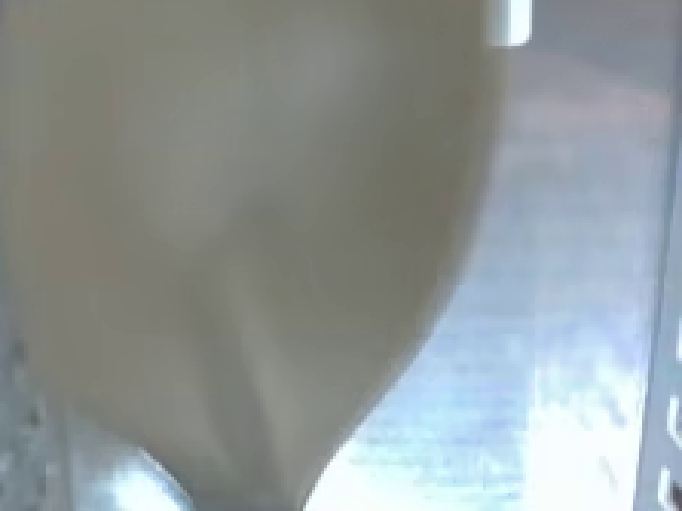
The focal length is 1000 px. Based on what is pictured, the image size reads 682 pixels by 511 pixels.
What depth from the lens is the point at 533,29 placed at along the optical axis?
0.163 m

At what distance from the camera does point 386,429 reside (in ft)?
0.606

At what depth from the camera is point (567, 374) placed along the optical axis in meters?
0.183

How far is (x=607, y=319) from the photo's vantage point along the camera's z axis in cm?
18.0

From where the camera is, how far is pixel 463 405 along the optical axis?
18.4 centimetres

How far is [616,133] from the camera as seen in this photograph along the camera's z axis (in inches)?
6.67

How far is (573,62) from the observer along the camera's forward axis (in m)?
0.165

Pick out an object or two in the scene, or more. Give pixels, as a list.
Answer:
- white spoon (249,96)
